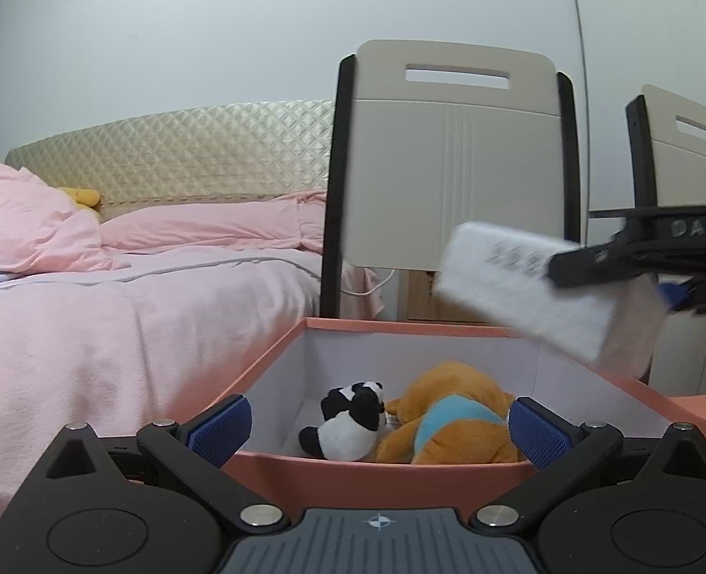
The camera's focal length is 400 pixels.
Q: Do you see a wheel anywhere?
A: Nope.
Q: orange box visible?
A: Yep.
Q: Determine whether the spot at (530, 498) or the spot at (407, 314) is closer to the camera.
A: The spot at (530, 498).
